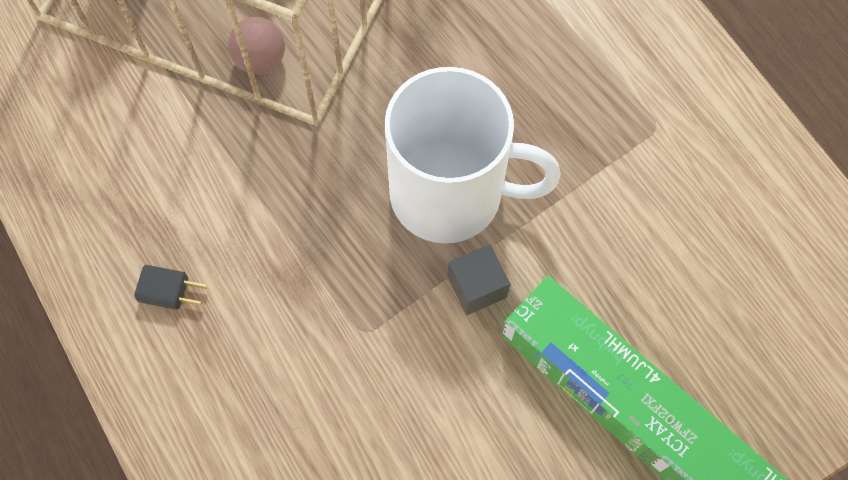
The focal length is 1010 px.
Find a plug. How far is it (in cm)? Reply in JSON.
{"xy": [164, 287], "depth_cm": 70.1}
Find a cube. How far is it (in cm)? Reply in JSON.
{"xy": [478, 279], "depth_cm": 68.6}
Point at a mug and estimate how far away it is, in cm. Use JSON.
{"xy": [454, 143], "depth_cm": 75.4}
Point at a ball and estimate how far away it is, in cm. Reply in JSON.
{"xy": [258, 45], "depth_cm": 74.2}
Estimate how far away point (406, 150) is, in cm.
73.7
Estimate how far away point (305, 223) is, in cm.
73.5
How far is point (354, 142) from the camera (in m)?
0.758
